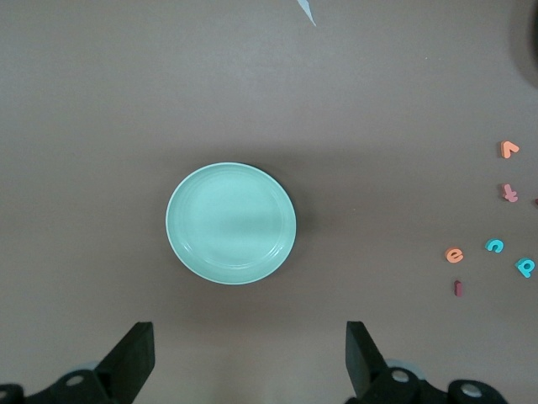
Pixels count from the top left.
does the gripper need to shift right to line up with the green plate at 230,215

no

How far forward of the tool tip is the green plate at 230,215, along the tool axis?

346 mm

